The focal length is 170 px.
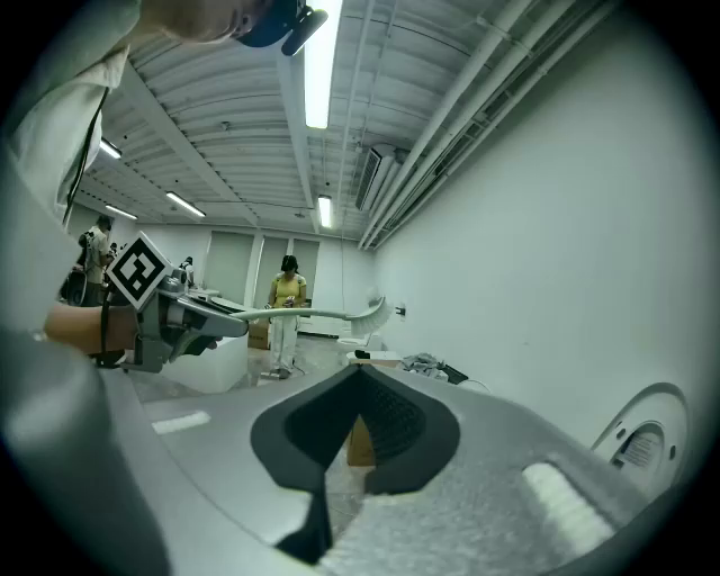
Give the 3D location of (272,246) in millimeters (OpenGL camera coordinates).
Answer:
(-2197, 939, -3988)

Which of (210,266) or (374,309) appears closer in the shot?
(374,309)

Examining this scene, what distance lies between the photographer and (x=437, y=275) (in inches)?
63.83

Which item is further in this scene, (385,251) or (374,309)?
(385,251)

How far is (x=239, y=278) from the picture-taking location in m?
3.711

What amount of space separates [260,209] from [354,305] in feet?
10.085

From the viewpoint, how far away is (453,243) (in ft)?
4.617

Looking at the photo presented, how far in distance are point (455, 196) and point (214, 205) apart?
446.7cm

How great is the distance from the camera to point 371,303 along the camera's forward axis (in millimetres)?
359

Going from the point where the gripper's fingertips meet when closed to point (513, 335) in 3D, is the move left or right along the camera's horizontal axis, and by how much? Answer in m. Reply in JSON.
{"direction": "right", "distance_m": 0.880}

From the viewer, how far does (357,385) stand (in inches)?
3.76

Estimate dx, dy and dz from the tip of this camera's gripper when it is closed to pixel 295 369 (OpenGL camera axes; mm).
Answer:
(-912, -1160, -2090)

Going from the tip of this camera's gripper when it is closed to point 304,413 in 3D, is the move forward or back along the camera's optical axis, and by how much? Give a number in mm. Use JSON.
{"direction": "back", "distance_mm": 47}

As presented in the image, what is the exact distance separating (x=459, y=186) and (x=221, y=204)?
4.272 meters

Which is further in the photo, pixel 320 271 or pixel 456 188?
pixel 320 271

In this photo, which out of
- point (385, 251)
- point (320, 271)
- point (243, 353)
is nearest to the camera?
point (243, 353)

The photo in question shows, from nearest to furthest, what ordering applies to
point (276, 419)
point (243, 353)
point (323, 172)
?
1. point (276, 419)
2. point (243, 353)
3. point (323, 172)

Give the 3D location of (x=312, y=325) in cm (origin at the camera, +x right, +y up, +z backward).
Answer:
(-116.0, -100.6, -399.5)

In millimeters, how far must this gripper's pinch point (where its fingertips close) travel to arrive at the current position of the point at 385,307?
257

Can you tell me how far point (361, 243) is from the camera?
3.862 metres

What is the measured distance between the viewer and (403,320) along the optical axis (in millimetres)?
2243

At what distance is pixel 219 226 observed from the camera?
3.706 meters

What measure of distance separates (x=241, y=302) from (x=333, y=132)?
4006mm

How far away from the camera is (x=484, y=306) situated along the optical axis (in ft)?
3.319

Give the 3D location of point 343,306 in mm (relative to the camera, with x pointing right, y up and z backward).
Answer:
(-394, -537, -4054)

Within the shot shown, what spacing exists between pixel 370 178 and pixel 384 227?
50.76 inches

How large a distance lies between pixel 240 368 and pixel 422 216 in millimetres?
2927
